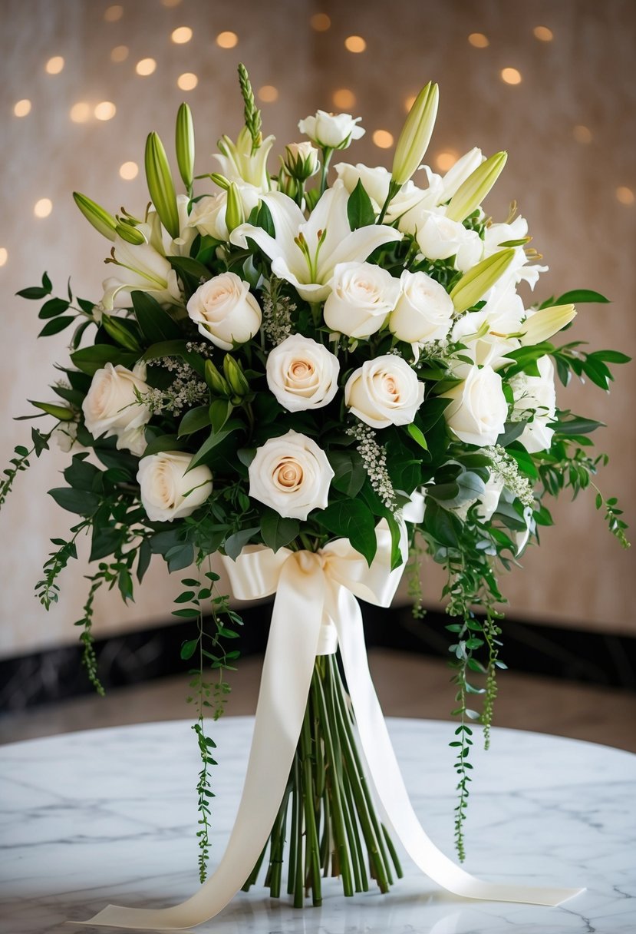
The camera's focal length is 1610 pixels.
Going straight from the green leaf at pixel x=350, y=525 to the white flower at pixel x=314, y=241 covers 0.2 meters.
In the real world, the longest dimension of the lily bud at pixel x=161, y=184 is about 0.1 meters.
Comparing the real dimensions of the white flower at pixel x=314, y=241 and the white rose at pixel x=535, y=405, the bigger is the white flower.
